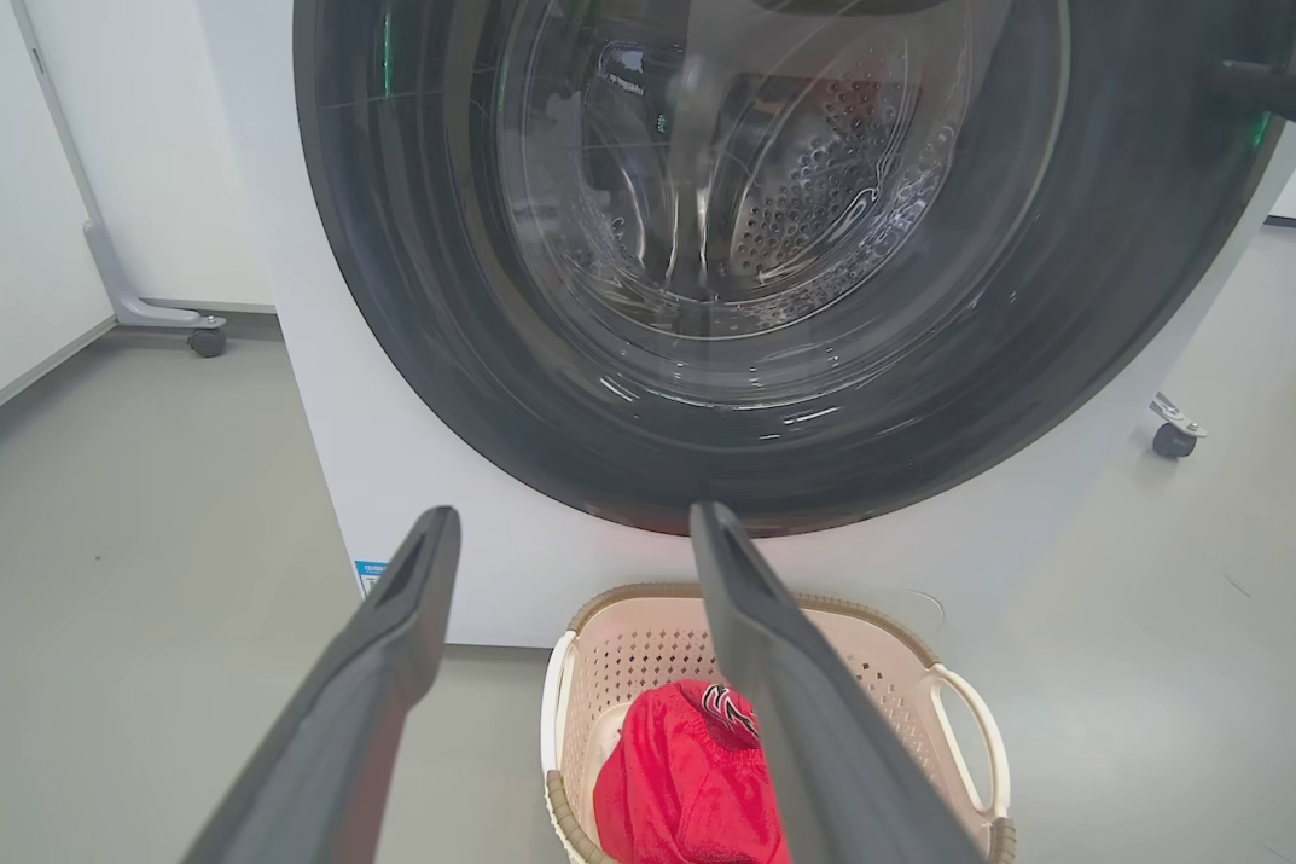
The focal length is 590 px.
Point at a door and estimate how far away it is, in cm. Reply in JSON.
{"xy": [784, 297], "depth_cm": 39.5}
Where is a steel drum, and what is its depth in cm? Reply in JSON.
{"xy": [819, 175], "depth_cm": 35.2}
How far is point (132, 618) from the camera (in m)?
0.597
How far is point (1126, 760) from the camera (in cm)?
52.7
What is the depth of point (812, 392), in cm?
40.2
